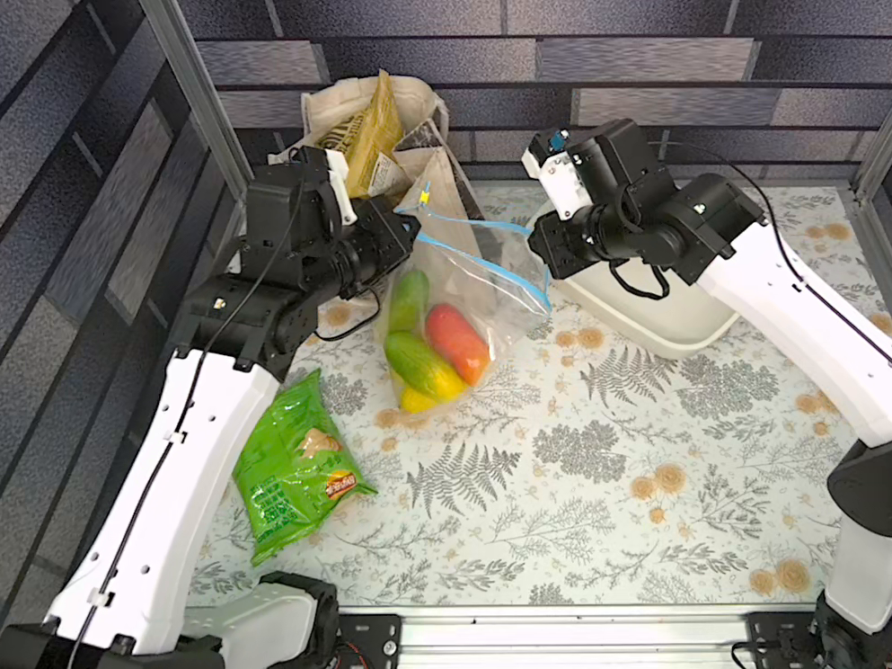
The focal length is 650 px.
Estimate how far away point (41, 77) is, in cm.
75.2
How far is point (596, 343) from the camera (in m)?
1.02
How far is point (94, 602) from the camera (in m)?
0.39
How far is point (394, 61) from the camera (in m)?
1.07
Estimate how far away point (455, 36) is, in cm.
104.2
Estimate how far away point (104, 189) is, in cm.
86.7
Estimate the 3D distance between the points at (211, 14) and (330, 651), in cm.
89.0
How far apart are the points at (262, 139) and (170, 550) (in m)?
0.91
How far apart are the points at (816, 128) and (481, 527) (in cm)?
89.4
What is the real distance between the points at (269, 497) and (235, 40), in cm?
68.8
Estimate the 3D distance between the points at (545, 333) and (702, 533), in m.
0.36
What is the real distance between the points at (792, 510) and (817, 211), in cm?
56.3
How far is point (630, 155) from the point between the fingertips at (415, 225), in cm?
27.2
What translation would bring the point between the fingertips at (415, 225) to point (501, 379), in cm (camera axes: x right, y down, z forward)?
8.7, 22.4, 26.2
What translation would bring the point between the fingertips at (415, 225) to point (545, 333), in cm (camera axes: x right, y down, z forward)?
15.5, 16.1, 30.9
